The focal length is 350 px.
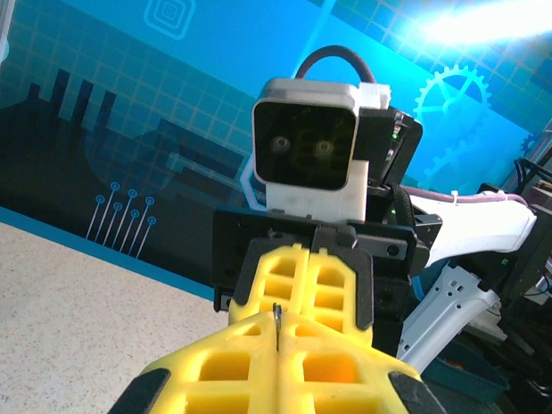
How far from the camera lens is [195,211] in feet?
2.366

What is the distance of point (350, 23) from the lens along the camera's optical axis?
619 millimetres

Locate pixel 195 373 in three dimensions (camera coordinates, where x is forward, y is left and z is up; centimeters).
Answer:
(6.5, 1.5, -3.1)

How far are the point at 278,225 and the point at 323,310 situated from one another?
5.5 cm

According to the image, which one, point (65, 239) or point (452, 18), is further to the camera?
point (65, 239)

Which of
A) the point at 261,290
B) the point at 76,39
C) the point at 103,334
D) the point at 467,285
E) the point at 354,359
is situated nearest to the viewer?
the point at 354,359

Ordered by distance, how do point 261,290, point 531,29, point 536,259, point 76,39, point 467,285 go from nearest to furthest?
point 261,290 → point 536,259 → point 467,285 → point 76,39 → point 531,29

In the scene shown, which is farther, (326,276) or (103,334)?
(103,334)

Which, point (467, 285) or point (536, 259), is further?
point (467, 285)

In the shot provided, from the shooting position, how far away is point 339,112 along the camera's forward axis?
0.440ft

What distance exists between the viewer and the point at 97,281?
2.021ft

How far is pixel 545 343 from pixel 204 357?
1.948m

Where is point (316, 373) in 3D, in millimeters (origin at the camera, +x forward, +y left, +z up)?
(73, -8, -35)

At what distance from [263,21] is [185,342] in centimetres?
57.2

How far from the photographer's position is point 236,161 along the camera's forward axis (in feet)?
2.270

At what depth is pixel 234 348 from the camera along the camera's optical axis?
72mm

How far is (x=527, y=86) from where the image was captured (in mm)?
679

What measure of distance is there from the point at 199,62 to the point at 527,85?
2.090 feet

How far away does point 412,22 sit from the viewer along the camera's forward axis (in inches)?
24.60

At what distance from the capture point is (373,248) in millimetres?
173

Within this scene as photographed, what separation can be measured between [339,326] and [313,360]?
0.174 feet

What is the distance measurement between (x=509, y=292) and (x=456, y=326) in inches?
3.02

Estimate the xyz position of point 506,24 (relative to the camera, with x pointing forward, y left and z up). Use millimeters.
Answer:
(636, -427, 337)
